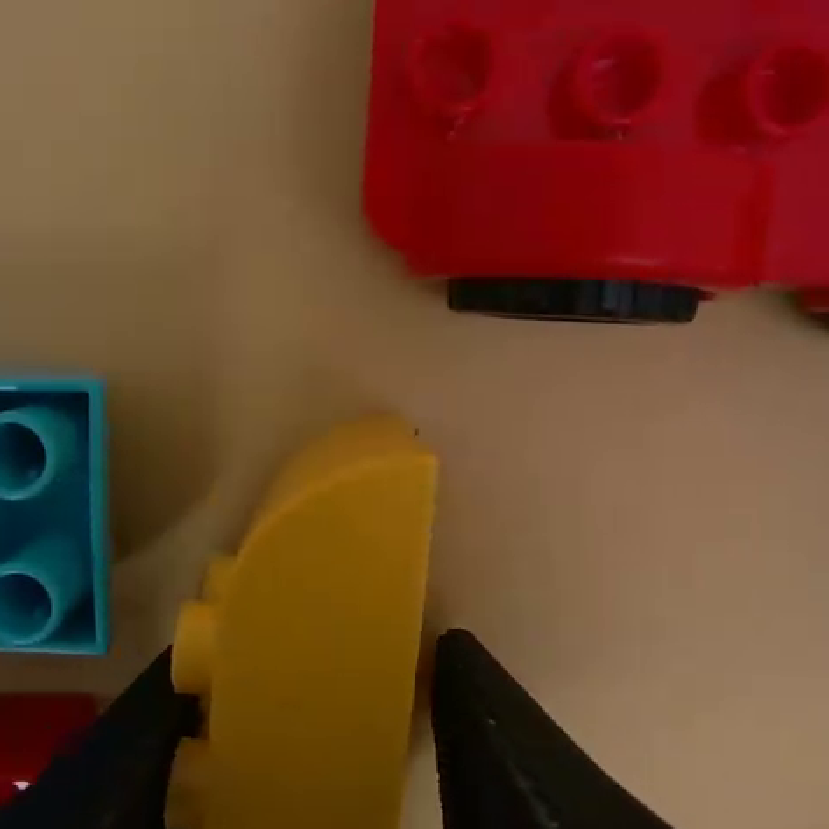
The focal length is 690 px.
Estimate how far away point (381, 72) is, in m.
0.072
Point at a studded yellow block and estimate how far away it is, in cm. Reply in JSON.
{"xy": [297, 649], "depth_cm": 6.9}
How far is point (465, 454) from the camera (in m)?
0.096
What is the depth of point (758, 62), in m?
0.068
